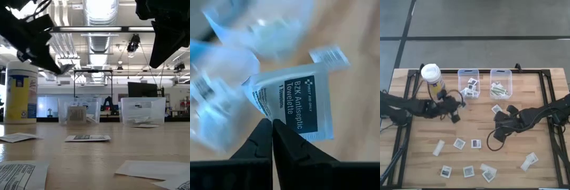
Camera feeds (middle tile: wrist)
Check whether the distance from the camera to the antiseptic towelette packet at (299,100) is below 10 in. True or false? true
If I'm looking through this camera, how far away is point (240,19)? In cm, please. roughly 44.2 cm
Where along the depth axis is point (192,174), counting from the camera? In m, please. roughly 0.033 m
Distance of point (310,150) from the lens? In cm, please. roughly 6.9 cm
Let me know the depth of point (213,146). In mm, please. roughly 238 mm
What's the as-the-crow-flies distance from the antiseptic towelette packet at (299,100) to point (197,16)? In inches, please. roughly 100.0 in
